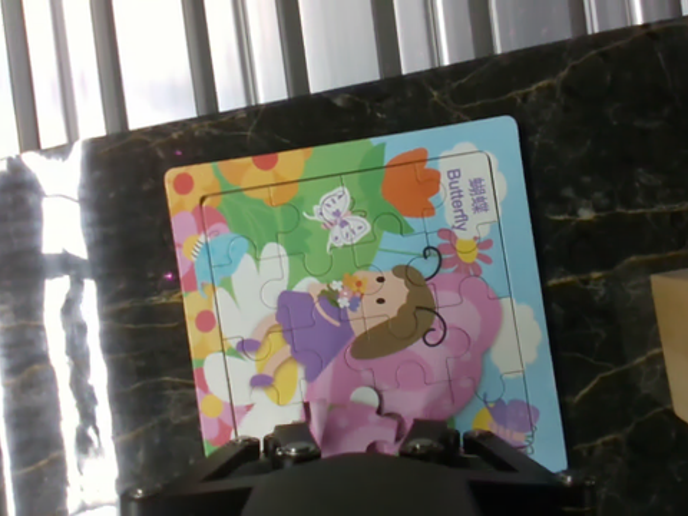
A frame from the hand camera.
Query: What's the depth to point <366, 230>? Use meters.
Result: Around 0.268 m
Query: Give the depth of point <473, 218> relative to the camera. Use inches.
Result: Around 10.4 in
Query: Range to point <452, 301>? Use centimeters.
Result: Around 26.5 cm
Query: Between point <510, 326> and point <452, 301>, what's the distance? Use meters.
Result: Around 0.026 m
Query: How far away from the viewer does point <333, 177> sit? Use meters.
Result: Around 0.269 m
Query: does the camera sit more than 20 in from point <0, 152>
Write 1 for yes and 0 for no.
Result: 0
